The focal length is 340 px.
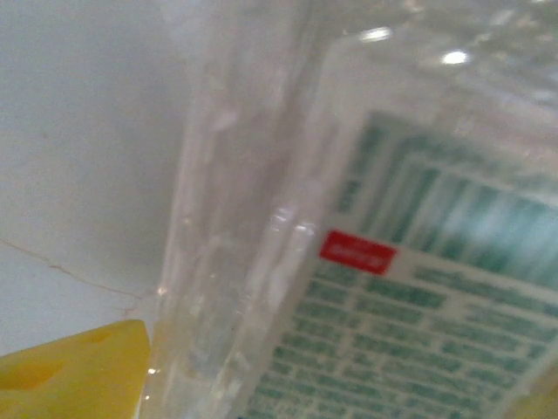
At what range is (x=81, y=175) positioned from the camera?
97mm

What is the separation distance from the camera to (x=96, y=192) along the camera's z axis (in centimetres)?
9.9

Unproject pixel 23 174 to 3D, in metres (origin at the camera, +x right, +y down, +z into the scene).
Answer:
(-0.075, -0.010, 0.099)

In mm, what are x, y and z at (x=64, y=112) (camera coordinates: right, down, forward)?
(-56, -25, 89)

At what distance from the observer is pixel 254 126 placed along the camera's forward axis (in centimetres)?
8.6

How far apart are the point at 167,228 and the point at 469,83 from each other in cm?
8.7

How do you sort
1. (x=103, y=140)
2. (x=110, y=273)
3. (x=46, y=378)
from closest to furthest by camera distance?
(x=46, y=378)
(x=103, y=140)
(x=110, y=273)

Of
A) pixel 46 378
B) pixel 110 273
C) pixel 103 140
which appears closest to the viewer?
pixel 46 378

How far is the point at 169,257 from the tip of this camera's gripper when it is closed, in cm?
4.4

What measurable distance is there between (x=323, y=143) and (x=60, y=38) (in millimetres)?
68

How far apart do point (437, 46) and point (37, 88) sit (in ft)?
0.320

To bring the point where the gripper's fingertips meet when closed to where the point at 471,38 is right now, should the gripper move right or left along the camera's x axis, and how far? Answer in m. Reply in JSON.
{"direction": "right", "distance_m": 0.040}

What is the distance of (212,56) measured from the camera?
0.080 metres

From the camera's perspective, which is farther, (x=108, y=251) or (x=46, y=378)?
(x=108, y=251)

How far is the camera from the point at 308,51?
0.078m

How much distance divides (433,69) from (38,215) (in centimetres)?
11.8

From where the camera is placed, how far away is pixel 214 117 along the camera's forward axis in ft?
0.285

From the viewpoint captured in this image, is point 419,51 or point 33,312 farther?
point 33,312

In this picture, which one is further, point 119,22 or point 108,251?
point 108,251

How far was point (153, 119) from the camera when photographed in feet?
0.288

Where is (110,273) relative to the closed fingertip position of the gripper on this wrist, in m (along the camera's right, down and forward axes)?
(-0.058, -0.013, 0.020)

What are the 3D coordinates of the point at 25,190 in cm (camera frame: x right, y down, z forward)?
(-7.6, -0.5, 10.1)

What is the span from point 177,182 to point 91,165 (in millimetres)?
25

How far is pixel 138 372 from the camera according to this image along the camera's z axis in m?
0.088

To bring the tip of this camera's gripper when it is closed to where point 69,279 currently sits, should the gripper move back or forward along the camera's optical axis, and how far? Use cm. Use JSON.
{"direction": "forward", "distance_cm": 2.3}

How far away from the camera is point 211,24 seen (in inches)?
3.01

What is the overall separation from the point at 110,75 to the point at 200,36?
0.025 metres
